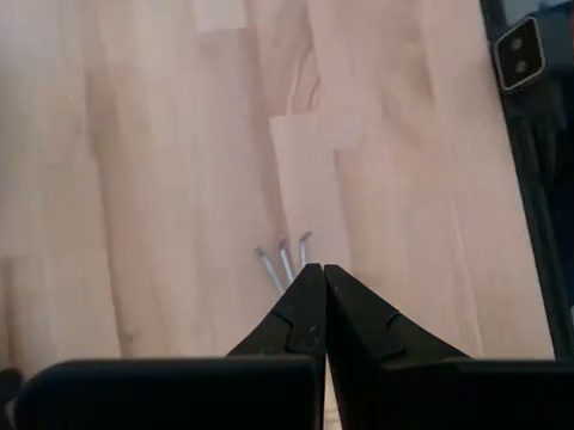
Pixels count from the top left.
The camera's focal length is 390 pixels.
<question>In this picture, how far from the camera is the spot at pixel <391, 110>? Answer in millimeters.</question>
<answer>317 millimeters.</answer>
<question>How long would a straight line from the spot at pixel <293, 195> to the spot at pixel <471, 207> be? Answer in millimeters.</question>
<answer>145 millimeters.</answer>
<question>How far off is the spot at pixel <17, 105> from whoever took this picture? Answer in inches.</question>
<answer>11.8 inches.</answer>
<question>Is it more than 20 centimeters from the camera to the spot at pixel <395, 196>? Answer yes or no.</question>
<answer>Yes.</answer>
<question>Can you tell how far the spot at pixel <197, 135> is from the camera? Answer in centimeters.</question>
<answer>30.4 centimeters.</answer>
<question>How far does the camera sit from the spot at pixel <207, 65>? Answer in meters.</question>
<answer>0.311 meters.</answer>
